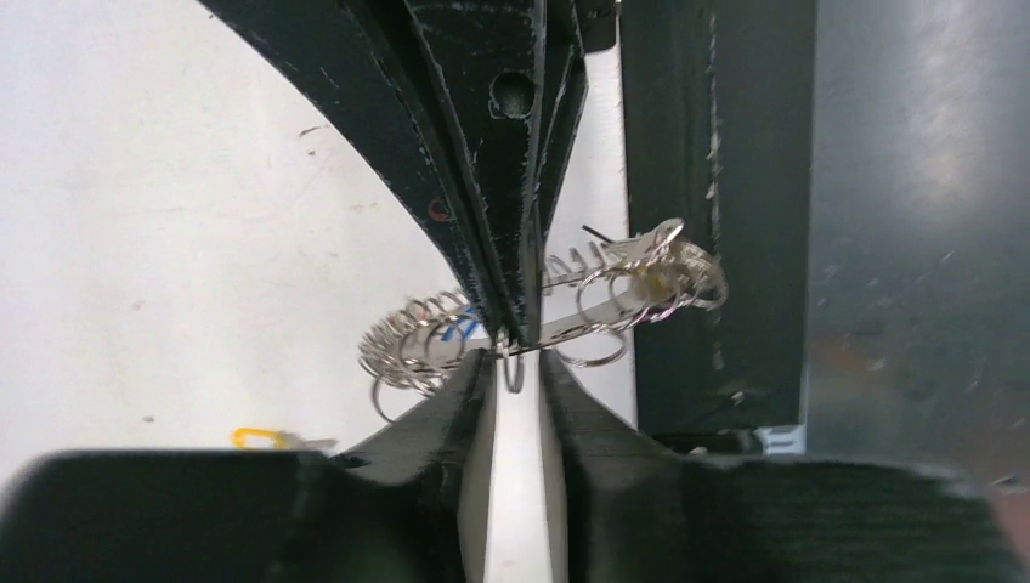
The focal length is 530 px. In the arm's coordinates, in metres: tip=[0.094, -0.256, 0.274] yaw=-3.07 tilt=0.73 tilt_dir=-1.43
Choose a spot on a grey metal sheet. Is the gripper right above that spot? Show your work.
Grey metal sheet: at (921, 164)
Going straight down, the gripper lands at: (543, 272)
Gap right in the image ≈ 0.260 m
Gap up in the image ≈ 0.078 m
Image right, in the arm's axes = (cos(yaw), sin(yaw)) = (cos(-3.07), sin(-3.07)) = (-0.997, -0.072)
Image up, in the arm's axes = (-sin(yaw), cos(yaw)) = (0.072, -0.997)
Move = gap right · image right + gap up · image up = 0.260 · (-0.997, -0.072) + 0.078 · (0.072, -0.997) = (-0.254, -0.096) m
Goal = tip + move = (0.094, -0.256) + (-0.254, -0.096) = (-0.160, -0.352) m
Distance to move = √((-0.254)² + (-0.096)²) = 0.272 m
Lined up (within 0.02 m)? 0.272 ≥ 0.02, so no
